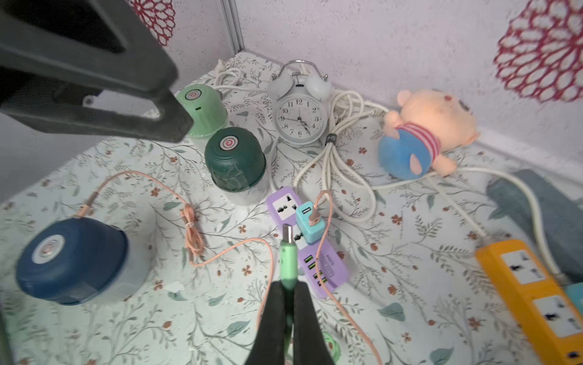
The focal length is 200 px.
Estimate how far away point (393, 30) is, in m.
0.410
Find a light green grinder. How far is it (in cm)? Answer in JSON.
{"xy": [199, 98], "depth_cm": 35.5}
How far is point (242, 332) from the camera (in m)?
0.266
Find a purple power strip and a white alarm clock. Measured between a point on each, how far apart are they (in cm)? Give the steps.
Purple power strip: at (282, 202), depth ~ 33.0 cm
White alarm clock: at (298, 93), depth ~ 34.2 cm
Gap across the image ~ 17.1 cm
Depth gap = 34.2 - 33.0 = 1.2 cm
Straight-line distance = sqrt(gap across the image**2 + depth gap**2) = sqrt(17.1**2 + 1.2**2) = 17.1 cm
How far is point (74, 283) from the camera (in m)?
0.223
